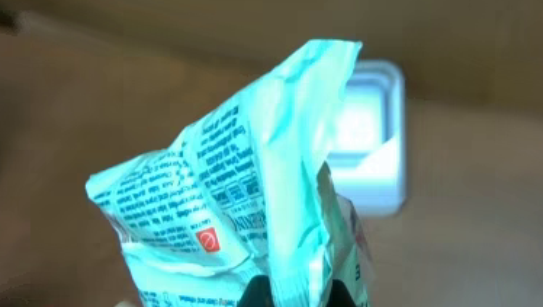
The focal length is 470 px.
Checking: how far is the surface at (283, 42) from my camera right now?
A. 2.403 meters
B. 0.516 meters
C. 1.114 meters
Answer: B
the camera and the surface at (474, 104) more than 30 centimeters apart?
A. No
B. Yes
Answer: B
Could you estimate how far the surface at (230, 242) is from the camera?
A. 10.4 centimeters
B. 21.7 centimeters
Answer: A
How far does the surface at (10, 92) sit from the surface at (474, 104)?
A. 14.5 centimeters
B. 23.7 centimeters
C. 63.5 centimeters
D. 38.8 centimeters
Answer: C
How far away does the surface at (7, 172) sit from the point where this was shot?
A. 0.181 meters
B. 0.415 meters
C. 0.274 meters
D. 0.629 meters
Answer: D
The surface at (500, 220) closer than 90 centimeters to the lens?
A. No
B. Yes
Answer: B
